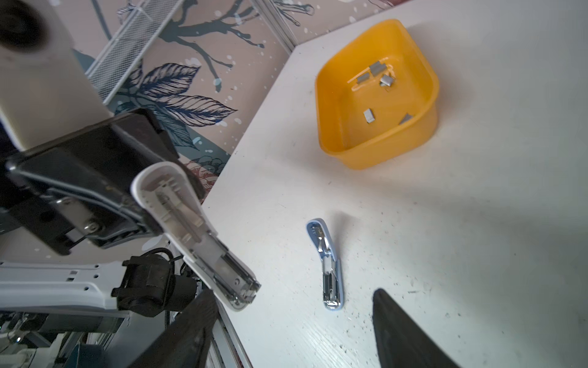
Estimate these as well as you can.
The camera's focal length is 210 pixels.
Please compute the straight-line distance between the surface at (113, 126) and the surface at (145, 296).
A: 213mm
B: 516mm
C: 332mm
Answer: C: 332mm
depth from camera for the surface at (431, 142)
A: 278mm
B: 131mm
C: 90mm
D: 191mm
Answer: A: 278mm
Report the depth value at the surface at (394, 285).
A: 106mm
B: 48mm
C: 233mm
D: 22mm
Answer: C: 233mm
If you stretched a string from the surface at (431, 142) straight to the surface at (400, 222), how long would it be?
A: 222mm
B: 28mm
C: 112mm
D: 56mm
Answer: C: 112mm
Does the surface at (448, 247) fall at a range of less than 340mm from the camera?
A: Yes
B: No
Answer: A: Yes
